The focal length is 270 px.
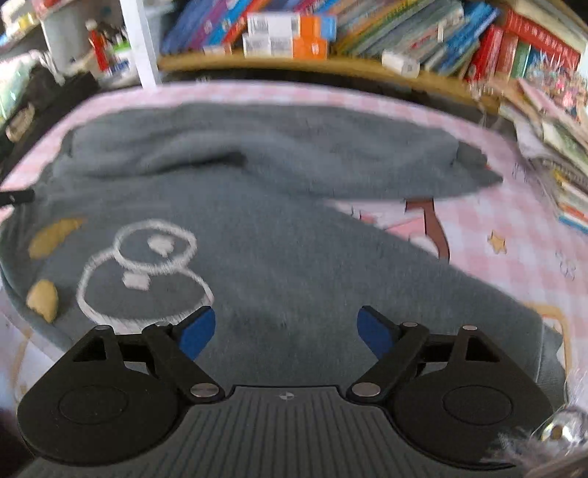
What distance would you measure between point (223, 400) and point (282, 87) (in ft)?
1.43

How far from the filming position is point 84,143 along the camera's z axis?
0.897 feet

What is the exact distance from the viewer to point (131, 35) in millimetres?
338

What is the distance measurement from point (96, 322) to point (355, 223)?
0.700ft

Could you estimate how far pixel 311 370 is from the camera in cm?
15.0

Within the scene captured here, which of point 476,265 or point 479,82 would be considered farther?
point 479,82

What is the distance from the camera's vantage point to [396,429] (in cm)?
4.3

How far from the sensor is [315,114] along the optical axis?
11.59 inches

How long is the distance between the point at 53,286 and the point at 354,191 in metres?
0.28

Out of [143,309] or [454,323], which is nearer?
[454,323]

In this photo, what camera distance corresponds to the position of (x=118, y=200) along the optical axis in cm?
23.2

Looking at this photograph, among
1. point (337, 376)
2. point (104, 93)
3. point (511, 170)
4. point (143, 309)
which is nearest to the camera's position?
point (337, 376)

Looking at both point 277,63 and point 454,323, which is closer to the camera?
point 454,323

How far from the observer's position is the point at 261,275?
0.19 meters

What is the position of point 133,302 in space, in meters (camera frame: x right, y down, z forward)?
(-0.110, 0.040, 0.174)

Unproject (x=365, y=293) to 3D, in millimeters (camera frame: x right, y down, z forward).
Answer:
(53, 31, 173)

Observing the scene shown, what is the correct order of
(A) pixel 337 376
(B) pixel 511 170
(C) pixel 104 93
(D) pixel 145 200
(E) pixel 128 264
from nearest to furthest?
(A) pixel 337 376
(E) pixel 128 264
(D) pixel 145 200
(B) pixel 511 170
(C) pixel 104 93

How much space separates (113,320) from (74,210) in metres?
0.15

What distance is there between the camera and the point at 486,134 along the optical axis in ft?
1.07

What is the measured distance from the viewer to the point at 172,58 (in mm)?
429

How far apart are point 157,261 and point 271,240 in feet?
0.29

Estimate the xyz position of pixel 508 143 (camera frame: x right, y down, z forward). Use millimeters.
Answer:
(369, -169, 320)

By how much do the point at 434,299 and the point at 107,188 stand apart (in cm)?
31.0
